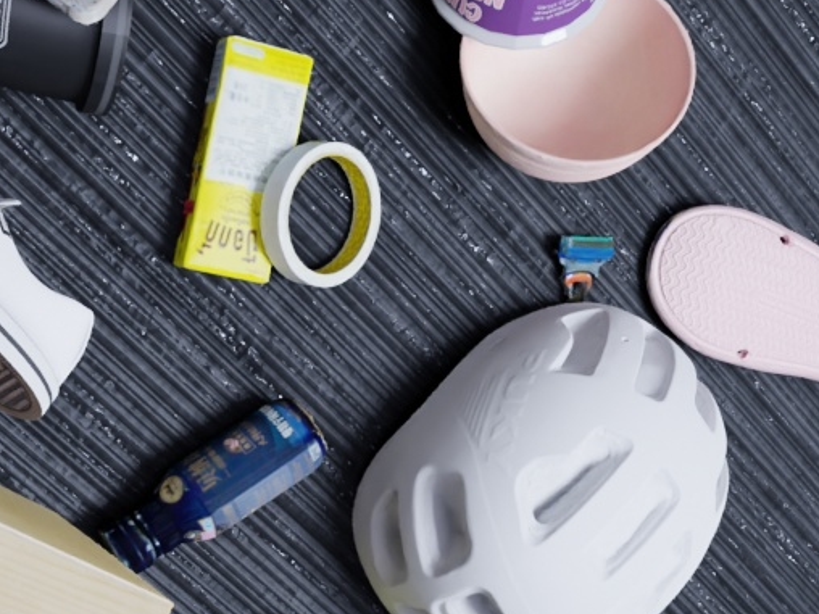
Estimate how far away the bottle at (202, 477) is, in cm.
98.2
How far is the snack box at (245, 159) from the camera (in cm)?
96.2
